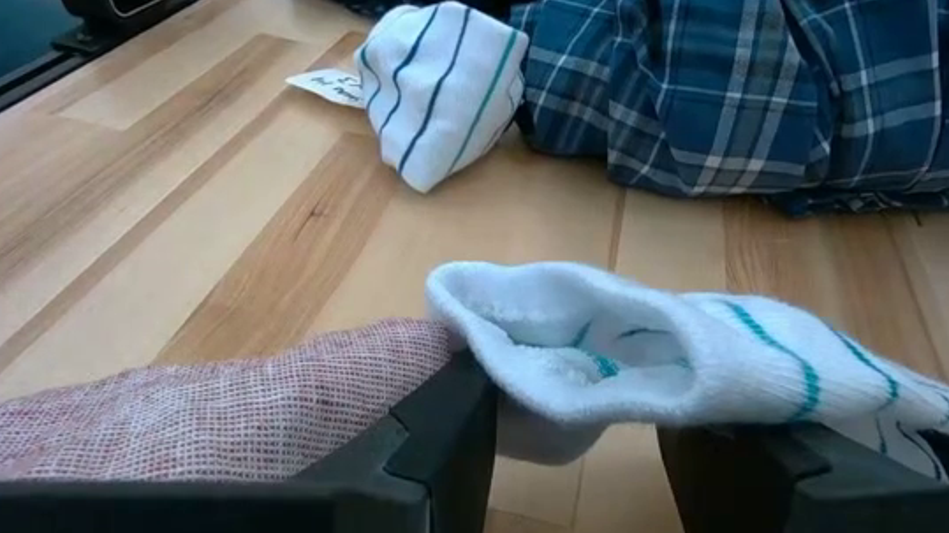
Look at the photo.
To turn away from the pink garment at column 236, row 419, should the wrist camera pan right or left?
right
Which side, left or right, should the arm veer to avoid clipping the blue plaid garment at column 844, row 76?
left
